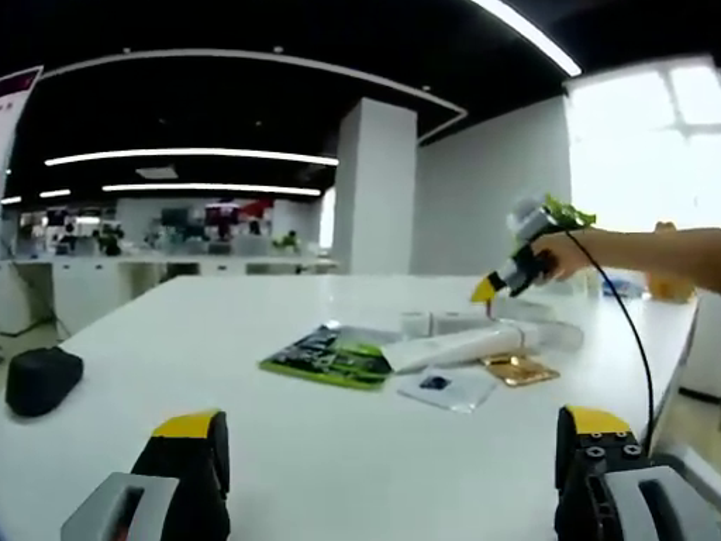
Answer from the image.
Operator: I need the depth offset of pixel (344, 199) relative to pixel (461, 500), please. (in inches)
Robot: about 123 inches
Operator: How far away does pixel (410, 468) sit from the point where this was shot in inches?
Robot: about 5 inches
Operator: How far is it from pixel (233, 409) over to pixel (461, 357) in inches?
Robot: about 9 inches
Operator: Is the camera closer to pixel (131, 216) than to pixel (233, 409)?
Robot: no
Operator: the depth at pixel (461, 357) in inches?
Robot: about 11 inches
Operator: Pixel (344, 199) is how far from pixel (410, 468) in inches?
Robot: about 127 inches
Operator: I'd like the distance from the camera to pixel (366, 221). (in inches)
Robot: about 121 inches
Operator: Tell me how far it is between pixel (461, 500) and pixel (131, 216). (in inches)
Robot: about 236 inches
